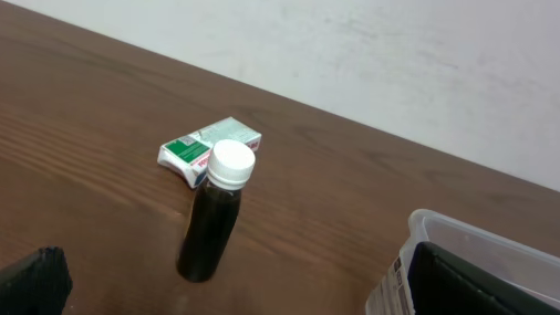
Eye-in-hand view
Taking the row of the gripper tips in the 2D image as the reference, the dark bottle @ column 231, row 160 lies above it.
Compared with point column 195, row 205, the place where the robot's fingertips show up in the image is lower.
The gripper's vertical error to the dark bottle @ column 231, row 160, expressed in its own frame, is 4 cm down.
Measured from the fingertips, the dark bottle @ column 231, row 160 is 14 cm away.
